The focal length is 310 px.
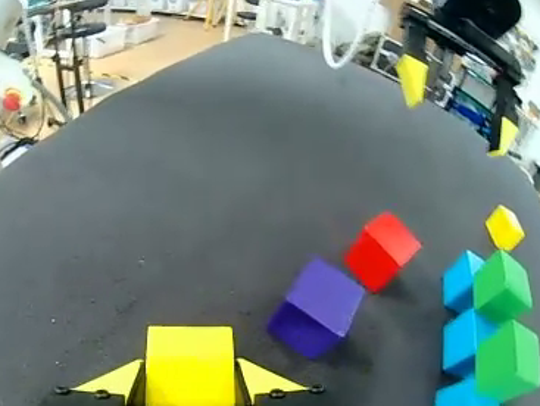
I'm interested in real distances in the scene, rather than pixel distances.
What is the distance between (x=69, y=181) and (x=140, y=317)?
0.11 metres

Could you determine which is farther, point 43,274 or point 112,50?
point 112,50

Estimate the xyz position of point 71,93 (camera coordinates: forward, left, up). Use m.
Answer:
(1.492, 1.116, 0.707)

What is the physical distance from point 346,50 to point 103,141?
13.612 feet

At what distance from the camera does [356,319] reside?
16.0cm

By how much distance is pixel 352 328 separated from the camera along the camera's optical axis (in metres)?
0.15

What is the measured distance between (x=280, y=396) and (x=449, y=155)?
413 millimetres

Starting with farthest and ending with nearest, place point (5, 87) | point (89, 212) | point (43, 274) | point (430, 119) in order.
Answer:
point (430, 119), point (5, 87), point (89, 212), point (43, 274)

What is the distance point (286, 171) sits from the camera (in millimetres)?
237

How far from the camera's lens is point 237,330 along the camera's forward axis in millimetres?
137

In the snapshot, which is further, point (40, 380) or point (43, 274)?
point (43, 274)

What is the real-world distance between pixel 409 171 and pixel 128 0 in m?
5.31

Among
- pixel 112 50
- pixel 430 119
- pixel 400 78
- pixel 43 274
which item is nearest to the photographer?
pixel 43 274

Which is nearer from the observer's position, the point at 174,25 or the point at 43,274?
the point at 43,274

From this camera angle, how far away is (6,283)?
0.11 m

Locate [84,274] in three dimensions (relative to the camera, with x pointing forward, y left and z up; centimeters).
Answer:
(13.4, 9.3, -3.5)

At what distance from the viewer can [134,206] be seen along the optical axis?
0.17m

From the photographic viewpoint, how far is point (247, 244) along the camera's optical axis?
17.6 cm

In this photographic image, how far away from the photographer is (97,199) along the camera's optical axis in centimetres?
17.1

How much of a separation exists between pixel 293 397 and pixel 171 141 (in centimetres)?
20.5

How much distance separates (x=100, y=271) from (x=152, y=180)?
7.6 centimetres

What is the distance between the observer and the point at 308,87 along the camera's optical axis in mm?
383

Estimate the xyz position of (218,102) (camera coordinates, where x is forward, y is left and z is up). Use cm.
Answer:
(29.5, 4.7, 10.1)
